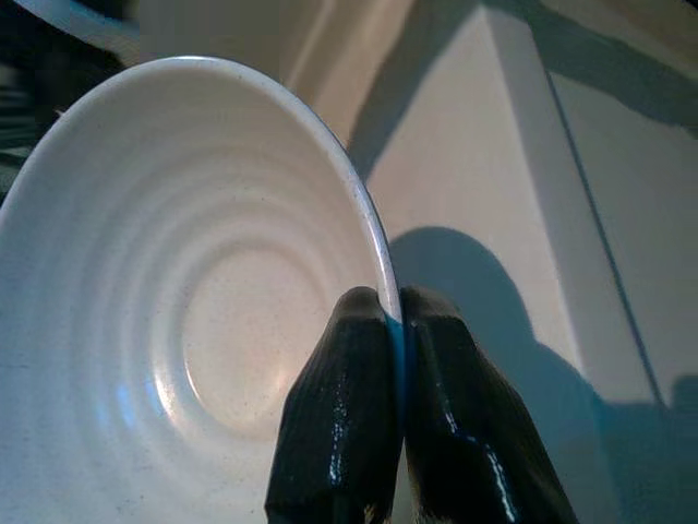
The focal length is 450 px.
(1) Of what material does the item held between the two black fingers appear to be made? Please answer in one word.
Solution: Ceramic
(2) Figure out whether pixel 458,115 or the bowl @ 164,305 is nearer the camera.
Solution: The bowl @ 164,305
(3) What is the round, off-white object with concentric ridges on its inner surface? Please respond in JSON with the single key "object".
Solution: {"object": "bowl"}
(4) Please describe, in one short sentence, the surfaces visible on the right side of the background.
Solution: The background on the right consists of plain, pale surfaces with shadows cast across them.
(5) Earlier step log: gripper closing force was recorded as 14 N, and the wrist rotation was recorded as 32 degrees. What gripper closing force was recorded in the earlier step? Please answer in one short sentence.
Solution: The recorded gripper closing force was 14 N.
